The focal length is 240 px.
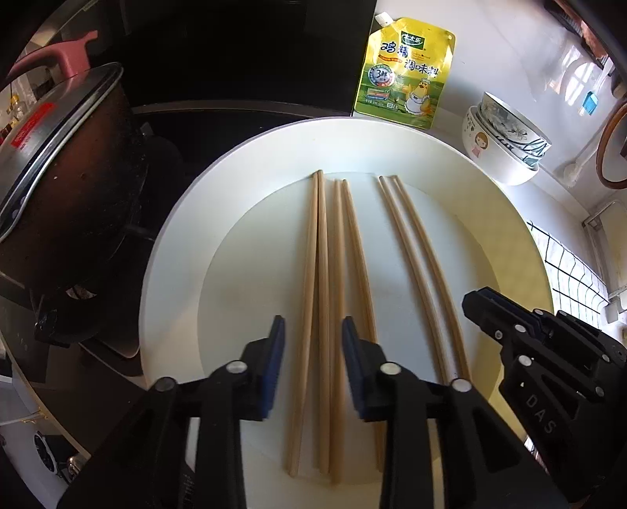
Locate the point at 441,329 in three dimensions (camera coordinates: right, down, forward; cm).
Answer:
(9.8, 5.1, 16.1)

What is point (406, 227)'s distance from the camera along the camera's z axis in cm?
18.7

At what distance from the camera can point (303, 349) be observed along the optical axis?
0.146 m

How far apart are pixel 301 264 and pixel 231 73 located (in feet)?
0.944

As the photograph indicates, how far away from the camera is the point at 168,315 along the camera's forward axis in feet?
0.370

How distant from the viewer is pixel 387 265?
6.96 inches

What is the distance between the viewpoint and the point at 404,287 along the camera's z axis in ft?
0.562

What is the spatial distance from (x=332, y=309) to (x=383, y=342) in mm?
43

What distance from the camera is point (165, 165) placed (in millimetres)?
171

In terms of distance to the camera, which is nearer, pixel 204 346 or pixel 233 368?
pixel 233 368

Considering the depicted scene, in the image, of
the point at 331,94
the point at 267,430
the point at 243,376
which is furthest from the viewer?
the point at 331,94

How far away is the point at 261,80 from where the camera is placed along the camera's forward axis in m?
0.248

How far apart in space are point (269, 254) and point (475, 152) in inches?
11.52

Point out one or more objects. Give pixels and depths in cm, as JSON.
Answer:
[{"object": "white plate", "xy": [176, 243], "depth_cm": 12.1}, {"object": "yellow pouch", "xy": [404, 74], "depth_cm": 24.1}]

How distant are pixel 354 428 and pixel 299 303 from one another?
3.72 inches

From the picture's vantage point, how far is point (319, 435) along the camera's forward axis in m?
0.124

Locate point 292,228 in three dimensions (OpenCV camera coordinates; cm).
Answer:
(-1.6, -2.6, 18.2)

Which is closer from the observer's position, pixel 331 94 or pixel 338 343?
pixel 338 343
